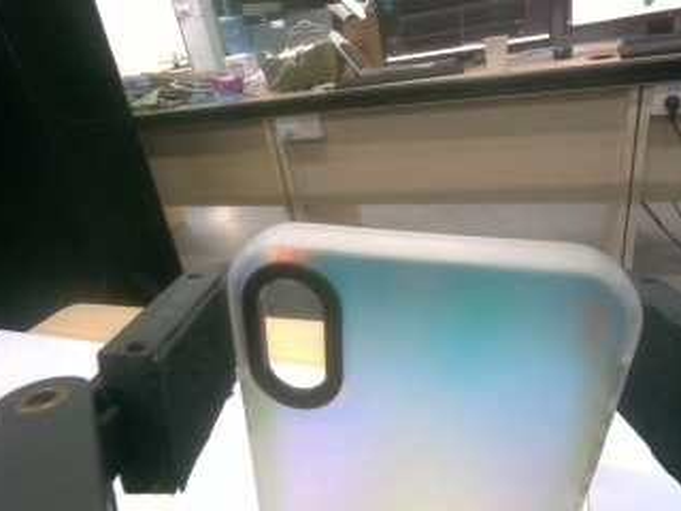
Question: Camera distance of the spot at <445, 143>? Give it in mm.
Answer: 1535 mm from the camera.

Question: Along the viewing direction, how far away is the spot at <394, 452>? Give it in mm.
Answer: Looks like 87 mm.

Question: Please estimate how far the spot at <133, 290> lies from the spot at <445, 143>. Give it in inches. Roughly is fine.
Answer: That's roughly 45 in.

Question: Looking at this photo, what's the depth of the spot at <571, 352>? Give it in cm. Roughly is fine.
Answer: The spot at <571, 352> sits about 7 cm away.

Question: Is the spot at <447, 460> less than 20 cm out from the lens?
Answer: yes

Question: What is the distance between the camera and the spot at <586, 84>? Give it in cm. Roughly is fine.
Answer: Maybe 117 cm.

